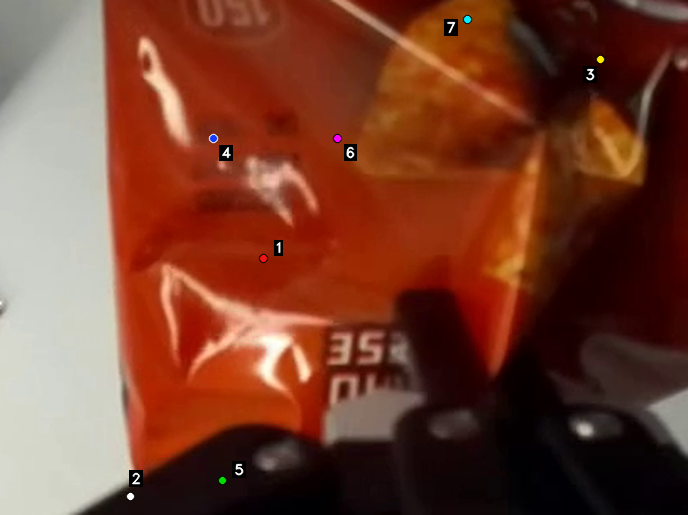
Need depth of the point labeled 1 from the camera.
17.1 centimetres
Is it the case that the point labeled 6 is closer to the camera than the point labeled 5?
Nope
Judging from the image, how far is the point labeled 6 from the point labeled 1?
2.0 centimetres
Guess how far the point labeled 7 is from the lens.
15.7 centimetres
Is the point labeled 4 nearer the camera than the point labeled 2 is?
Nope
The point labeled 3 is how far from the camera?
15.8 centimetres
